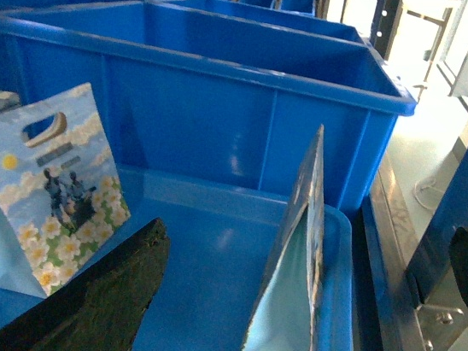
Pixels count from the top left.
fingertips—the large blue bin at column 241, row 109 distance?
281 mm.
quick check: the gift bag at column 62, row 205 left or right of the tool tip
Left.
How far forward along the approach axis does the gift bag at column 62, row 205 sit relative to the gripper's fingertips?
152 mm.
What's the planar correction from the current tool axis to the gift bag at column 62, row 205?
Left 198 mm, down 116 mm.
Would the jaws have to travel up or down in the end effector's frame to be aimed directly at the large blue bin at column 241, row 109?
Down.
